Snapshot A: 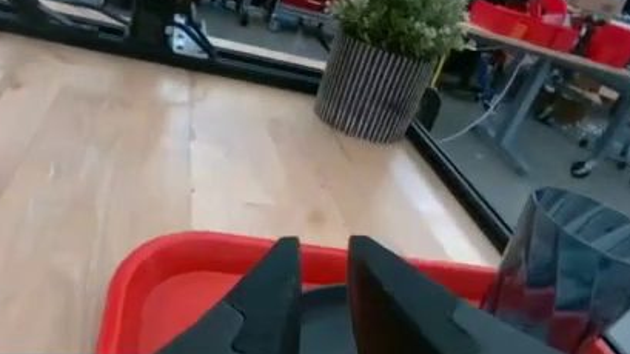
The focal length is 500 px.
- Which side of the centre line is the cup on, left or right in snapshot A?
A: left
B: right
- B
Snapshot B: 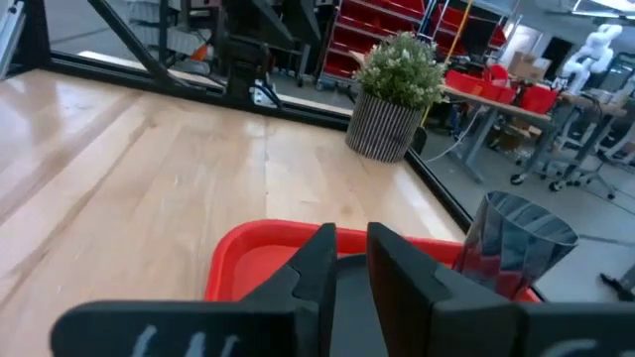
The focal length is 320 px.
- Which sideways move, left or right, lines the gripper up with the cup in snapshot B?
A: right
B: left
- A
